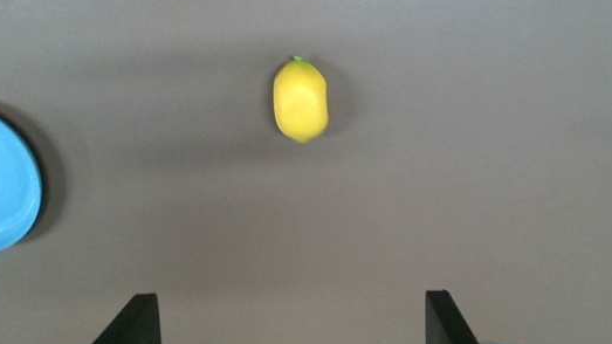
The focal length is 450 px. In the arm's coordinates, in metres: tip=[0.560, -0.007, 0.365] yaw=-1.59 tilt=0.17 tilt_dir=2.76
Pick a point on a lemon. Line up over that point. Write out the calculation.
Lemon: at (301, 107)
Spot straight below the gripper: (328, 103)
Error right in the picture ~ -0.028 m
Error up in the picture ~ 0.000 m
Picture right, in the arm's axes = (cos(yaw), sin(yaw)) = (cos(-1.59), sin(-1.59)) = (-0.019, -1.000)
Picture up, in the arm's axes = (-sin(yaw), cos(yaw)) = (1.000, -0.019)
Move = error right * picture right + error up * picture up = -0.028 * (-0.019, -1.000) + 0.000 * (1.000, -0.019) = (0.001, 0.028) m
Target = tip + move = (0.560, -0.007) + (0.001, 0.028) = (0.561, 0.021) m
Length of the move = sqrt(0.001**2 + 0.028**2) = 0.028 m
Lined up already (within 0.02 m)? 0.028 >= 0.02, so no
